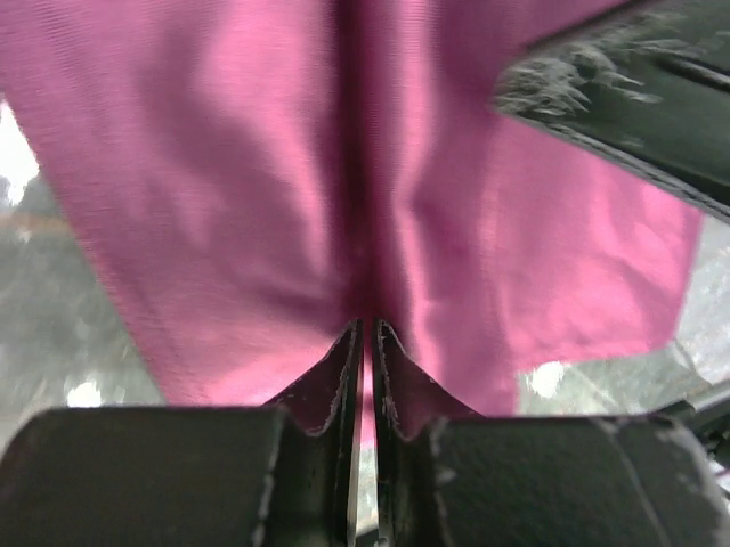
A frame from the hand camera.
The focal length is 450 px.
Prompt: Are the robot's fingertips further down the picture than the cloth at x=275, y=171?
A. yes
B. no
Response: A

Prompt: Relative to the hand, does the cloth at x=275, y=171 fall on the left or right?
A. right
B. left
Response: B

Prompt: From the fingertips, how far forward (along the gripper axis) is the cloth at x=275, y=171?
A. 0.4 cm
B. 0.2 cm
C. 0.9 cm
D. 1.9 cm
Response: D

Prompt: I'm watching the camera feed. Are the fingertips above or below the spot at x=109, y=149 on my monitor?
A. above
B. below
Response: B

